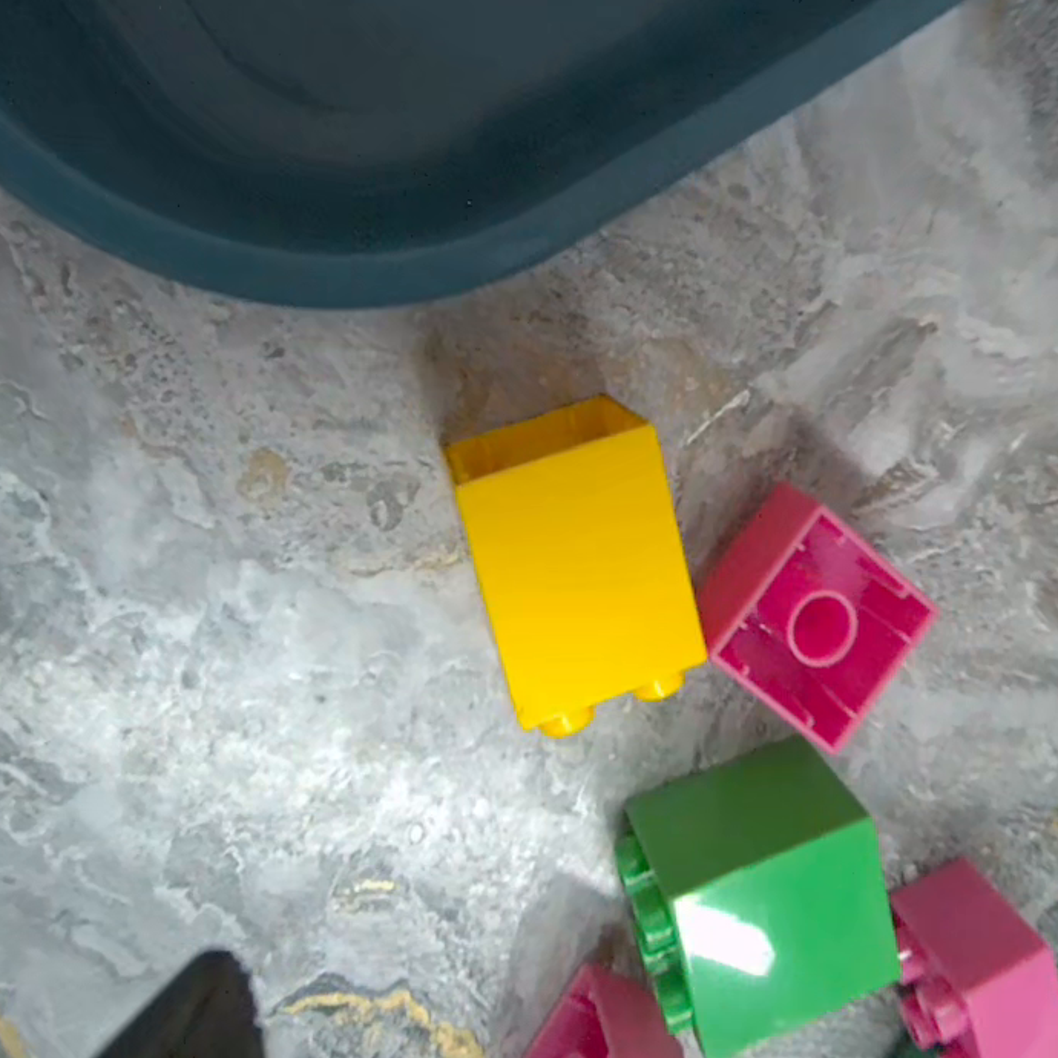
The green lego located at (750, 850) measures 0.045 m across.
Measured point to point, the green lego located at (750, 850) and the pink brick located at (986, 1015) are 0.061 m apart.
